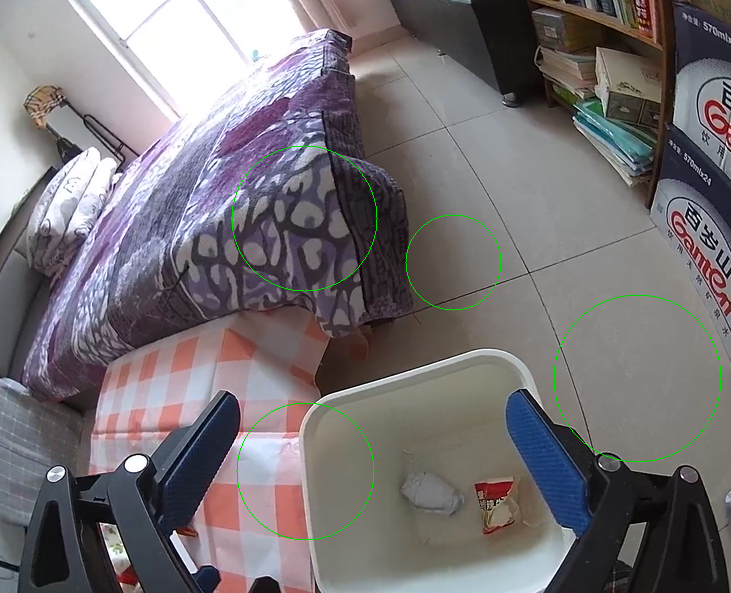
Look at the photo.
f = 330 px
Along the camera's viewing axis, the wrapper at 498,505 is 0.353 m out.
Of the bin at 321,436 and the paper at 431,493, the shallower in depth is the bin.
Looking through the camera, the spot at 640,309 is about 0.435 m away.
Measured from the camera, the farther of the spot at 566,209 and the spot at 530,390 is the spot at 566,209.
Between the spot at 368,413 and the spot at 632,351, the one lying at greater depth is the spot at 632,351.
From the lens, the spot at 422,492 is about 0.424 m away.
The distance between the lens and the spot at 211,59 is 1.767 m.
